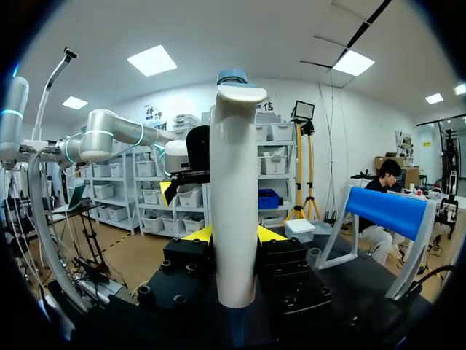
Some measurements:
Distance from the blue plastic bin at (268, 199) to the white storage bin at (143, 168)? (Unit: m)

1.815 m.

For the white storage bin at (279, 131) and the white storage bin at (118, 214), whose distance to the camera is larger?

The white storage bin at (118, 214).

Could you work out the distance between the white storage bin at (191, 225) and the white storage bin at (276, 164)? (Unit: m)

1.398 m.

